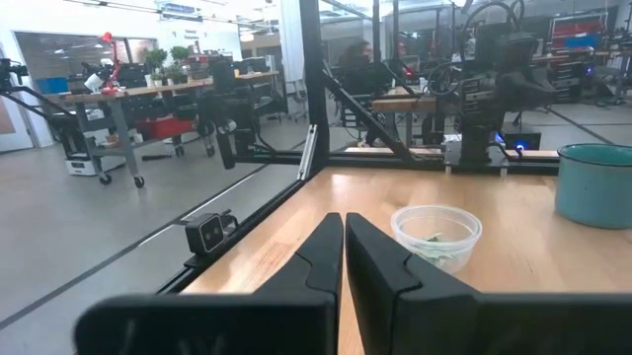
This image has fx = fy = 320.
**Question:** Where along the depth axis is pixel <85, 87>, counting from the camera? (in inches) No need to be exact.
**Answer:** 131 in

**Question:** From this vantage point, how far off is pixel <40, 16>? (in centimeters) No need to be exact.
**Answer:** 379 cm

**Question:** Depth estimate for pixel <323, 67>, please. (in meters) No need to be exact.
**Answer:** 0.75 m

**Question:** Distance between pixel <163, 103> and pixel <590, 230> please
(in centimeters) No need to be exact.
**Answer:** 424 cm

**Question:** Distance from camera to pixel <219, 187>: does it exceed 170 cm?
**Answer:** Yes

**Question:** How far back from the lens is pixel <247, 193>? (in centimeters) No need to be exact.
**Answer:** 285 cm

